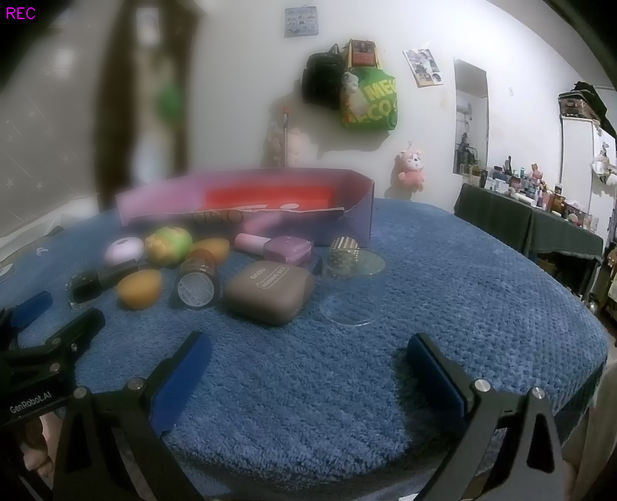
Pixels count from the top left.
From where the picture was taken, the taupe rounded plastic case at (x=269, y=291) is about 0.129 m away.
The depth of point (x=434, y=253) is 0.229 m.
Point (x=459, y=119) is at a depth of 1.080 m.
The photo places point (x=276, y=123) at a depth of 1.202 m.
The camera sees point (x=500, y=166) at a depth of 1.169 m.
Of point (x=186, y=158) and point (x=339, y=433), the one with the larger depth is point (x=186, y=158).
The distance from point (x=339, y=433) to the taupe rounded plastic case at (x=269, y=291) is 0.082 m.
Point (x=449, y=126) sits 1.116 m from the camera.
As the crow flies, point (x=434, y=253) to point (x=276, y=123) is 1.327 m.
